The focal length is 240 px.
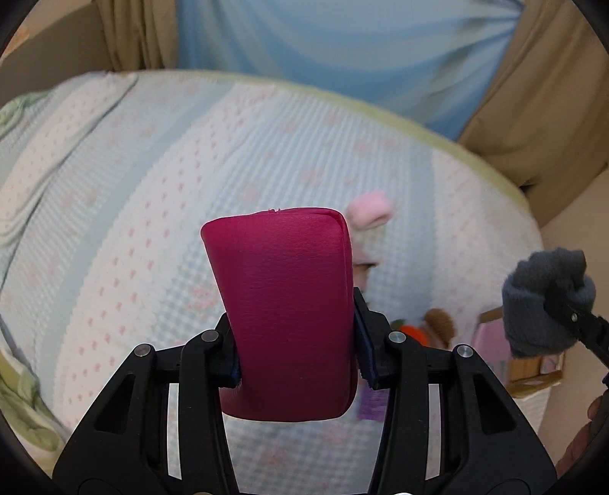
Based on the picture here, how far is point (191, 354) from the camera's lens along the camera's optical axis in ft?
0.221

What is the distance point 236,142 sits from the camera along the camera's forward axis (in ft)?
1.400

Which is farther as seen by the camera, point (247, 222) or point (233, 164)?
point (233, 164)

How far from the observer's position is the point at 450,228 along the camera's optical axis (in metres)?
0.440

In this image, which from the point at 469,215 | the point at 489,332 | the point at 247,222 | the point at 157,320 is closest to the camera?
the point at 247,222

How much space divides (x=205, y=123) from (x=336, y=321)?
20.59 inches

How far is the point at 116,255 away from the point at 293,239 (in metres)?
0.360

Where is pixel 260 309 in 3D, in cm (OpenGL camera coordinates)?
(-1.5, -2.2, -8.0)

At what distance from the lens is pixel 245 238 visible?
0.260 feet

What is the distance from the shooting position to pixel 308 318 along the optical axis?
8.2 cm

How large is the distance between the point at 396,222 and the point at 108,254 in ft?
1.672

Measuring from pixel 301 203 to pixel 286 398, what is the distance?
0.336 metres

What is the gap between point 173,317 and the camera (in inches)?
10.71

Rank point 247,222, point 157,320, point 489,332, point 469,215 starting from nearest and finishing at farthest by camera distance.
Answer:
point 247,222
point 157,320
point 489,332
point 469,215

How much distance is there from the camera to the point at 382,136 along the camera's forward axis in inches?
20.86

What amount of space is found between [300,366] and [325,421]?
0.835 feet

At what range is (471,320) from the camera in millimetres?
355

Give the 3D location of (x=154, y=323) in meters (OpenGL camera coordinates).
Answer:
(-0.204, -0.106, -0.262)

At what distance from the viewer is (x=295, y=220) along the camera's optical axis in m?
0.080

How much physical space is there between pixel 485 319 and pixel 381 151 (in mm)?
442

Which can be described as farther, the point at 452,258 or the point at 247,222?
the point at 452,258

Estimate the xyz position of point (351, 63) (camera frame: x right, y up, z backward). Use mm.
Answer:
(159, 621, -601)

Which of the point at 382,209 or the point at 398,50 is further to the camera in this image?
the point at 398,50
